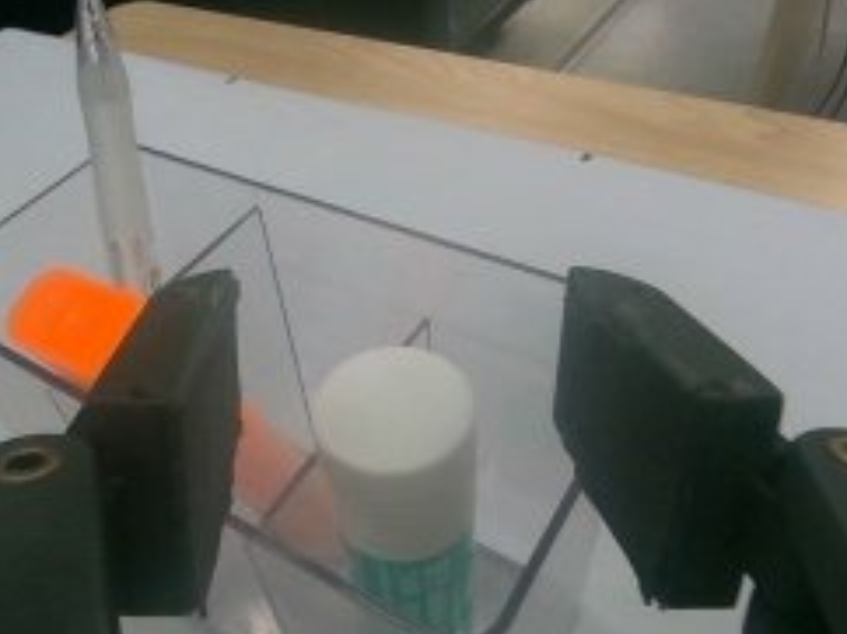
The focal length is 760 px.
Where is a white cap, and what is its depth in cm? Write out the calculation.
Position in the image: (393, 401)
Edge pixels: (320, 453), (474, 453)
Size in pixels = 474 - 320 = 154 px
Actual size ≈ 2.3 cm
Distance = focal length * actual size / size in pixels = 760 * 2.3 / 154 = 11.4 cm
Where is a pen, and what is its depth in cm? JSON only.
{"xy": [103, 68], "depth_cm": 16.5}
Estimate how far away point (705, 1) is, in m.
1.99
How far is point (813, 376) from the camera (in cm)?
23.5
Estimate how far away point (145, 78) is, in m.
0.43
